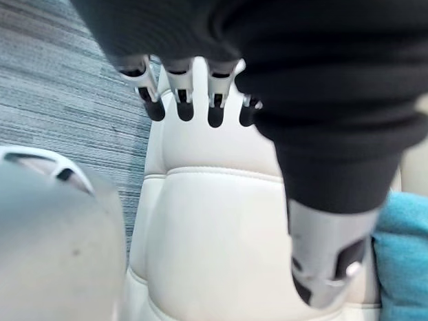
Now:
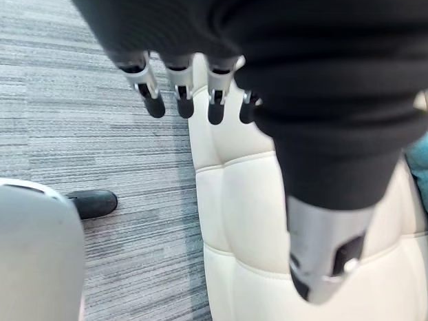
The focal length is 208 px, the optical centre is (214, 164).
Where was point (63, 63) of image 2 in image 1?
[33, 32]
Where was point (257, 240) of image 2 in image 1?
[168, 271]
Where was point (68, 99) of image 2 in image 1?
[25, 68]
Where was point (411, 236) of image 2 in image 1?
[357, 306]
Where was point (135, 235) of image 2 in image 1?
hidden
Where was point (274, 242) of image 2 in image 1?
[184, 278]
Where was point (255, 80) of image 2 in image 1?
on the gripper
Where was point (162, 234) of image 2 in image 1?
hidden
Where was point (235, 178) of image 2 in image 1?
[167, 191]
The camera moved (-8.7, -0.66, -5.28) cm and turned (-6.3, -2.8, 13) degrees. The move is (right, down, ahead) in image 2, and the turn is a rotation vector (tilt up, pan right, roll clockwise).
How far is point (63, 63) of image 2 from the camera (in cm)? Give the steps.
Match in image 1: (33, 32)
Lens distortion: small
With the camera's turn undone = (33, 32) rotated by (6.3, 2.8, -13) degrees = (11, 50)
Parallax in x = 11 - 63 = -52 px
Pixels from centre = 11 - 214 = -203 px
Depth = (focal length * move right - pixels from centre * move ahead) / parallax = (208 * (-8.7) - (-203) * (-5.28)) / (-52) = (-1809.6 - 1071.84) / (-52) = -2881.44 / (-52) = 55.4 cm
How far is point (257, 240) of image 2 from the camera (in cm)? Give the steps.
Match in image 1: (168, 271)
Lens distortion: small
With the camera's turn undone = (168, 271) rotated by (6.3, 2.8, -13) degrees = (202, 249)
Parallax in x = 202 - 257 = -55 px
Pixels from centre = 202 - 214 = -12 px
Depth = (focal length * move right - pixels from centre * move ahead) / parallax = (208 * (-8.7) - (-12) * (-5.28)) / (-55) = (-1809.6 - 63.36) / (-55) = -1872.96 / (-55) = 34.1 cm
